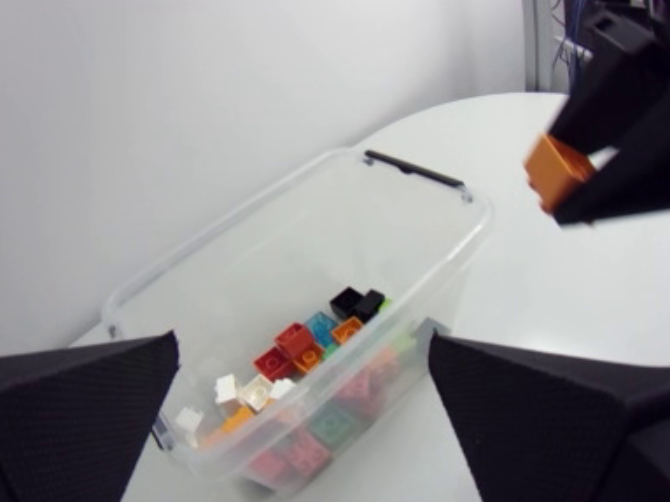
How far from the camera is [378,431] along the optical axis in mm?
347

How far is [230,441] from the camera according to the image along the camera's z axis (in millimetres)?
184

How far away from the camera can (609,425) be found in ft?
0.142

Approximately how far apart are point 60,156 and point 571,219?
54.1 centimetres

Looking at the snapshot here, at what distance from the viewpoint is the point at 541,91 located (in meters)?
0.845

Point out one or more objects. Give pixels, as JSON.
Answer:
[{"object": "clear container", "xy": [235, 221]}]

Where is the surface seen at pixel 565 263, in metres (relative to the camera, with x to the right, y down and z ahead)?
(0.296, 0.017, 0.446)

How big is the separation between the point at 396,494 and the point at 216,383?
209mm

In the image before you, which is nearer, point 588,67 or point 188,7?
point 588,67

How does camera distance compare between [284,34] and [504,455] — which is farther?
[284,34]

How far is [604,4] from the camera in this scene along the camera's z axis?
0.852 m

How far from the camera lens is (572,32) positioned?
1.034 m

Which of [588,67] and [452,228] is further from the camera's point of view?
[452,228]

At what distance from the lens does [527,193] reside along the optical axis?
0.561 m

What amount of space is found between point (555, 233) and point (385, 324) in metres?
0.384

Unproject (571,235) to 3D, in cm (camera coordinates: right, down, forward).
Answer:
(32.7, -2.0, 47.8)

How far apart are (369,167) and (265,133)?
0.327 meters

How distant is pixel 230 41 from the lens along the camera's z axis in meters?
0.521
